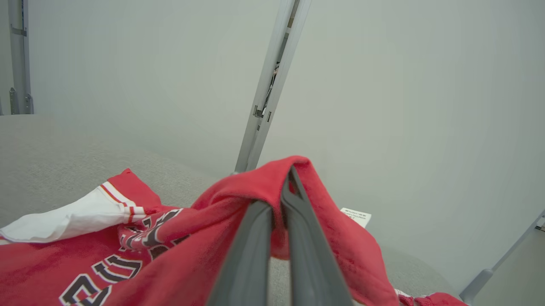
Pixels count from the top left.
- how far the spot at [345, 42] from the spot at [335, 123]
In cm, please. Round it. Reply in plain English.
- A straight line from the spot at [345, 42] to the spot at [335, 123] would be 23 cm long.
- How far is the spot at [491, 179] from where the picture was taken, in cm? Round it. Reply in plain English.
- The distance between the lens and the spot at [491, 179] is 63 cm.
- How far away from the viewer does the spot at [335, 123] sit, in cm? Round it. Reply in plain English.
- The spot at [335, 123] is at a depth of 67 cm.
- Along the viewing direction, how far away is the spot at [345, 42], in cm? Round it. Reply in plain English.
- Relative to the camera, the spot at [345, 42] sits at a depth of 60 cm.
- Does the spot at [56, 154] or the spot at [421, 140] sit farther from the camera? Reply in plain English.
- Of the spot at [56, 154] and the spot at [421, 140], the camera is farther from the spot at [421, 140].
- Estimate how far from the lens the spot at [380, 30] is. In cm, please. Round it. Reply in plain English.
- In this image, the depth of the spot at [380, 30] is roughly 58 cm.
- Tell me if the spot at [122, 38] is nearer to the camera than 100 cm.
- yes
